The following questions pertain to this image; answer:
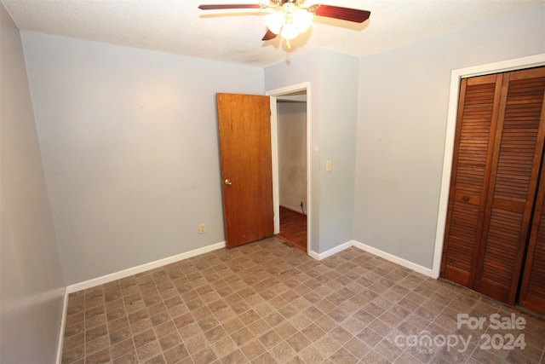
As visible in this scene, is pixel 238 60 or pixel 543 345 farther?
pixel 238 60

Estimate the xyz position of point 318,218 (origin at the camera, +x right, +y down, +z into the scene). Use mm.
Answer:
(527, 424, 2848)

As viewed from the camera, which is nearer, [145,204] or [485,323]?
[485,323]

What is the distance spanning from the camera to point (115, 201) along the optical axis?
2.49 meters

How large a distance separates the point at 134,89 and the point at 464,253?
3.54 m

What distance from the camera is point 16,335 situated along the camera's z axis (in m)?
1.08

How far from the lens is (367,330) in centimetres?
187

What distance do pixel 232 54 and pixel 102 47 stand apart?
1.21m

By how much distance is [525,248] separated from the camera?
1960 millimetres

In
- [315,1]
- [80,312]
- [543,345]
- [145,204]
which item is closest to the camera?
[315,1]

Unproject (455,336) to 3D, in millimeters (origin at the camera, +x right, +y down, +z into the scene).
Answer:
(1337, 1128, 1800)

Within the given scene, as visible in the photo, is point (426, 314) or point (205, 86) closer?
point (426, 314)

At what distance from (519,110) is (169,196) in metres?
3.26

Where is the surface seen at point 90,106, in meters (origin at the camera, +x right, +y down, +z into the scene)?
(-1.68, -0.70, 2.28)

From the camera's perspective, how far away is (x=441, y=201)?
234cm

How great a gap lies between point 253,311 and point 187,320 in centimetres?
54

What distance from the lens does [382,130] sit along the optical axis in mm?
2750

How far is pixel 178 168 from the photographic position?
2807mm

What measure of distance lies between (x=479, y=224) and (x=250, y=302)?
2.13 metres

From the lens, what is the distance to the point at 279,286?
2438mm

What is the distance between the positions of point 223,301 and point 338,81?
252 centimetres

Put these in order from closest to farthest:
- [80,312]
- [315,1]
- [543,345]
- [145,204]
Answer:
[315,1] → [543,345] → [80,312] → [145,204]

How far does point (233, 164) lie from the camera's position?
3.09 m
